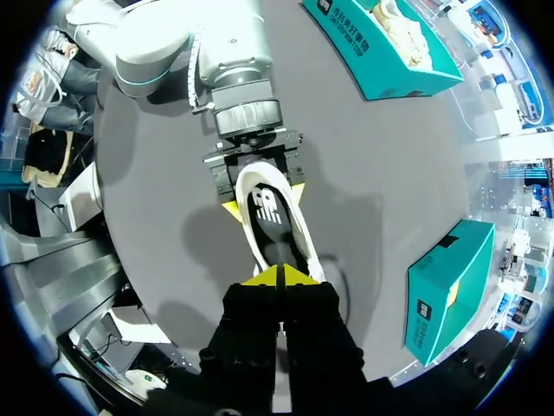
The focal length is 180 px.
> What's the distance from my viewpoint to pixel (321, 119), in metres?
0.309 metres.
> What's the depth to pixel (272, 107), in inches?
6.0 inches.
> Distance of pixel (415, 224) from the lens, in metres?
0.341 metres.
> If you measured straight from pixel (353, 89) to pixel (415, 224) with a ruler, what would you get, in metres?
0.331 metres.
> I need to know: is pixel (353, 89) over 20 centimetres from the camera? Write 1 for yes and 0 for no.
1
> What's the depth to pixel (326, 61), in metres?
0.305 metres.
